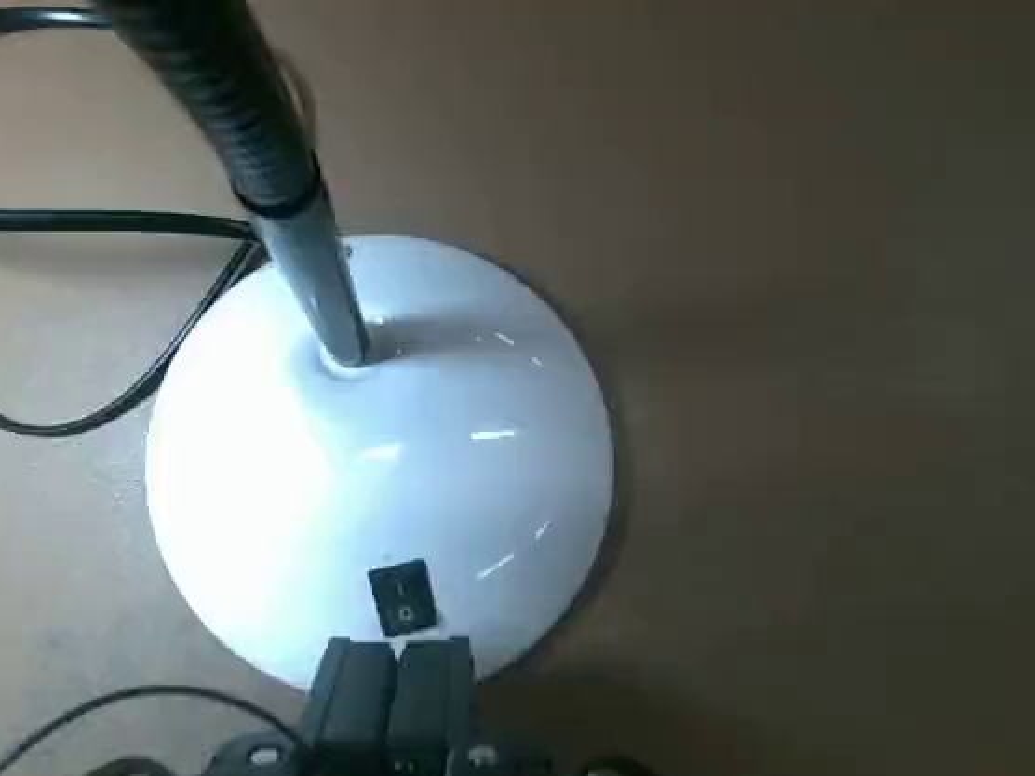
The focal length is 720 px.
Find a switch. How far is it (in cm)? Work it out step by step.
Pixel: (401, 598)
Edges: (374, 605), (432, 592)
Span in the image = √((432 - 374)² + (605 - 592)²) = 59 px
Physical span ≈ 1.6 cm
Depth = focal length × physical span / span in the image = 720 × 1.6 / 59 = 19.5 cm
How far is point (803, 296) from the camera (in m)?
0.228
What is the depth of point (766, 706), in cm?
22.2
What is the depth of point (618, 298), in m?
0.227
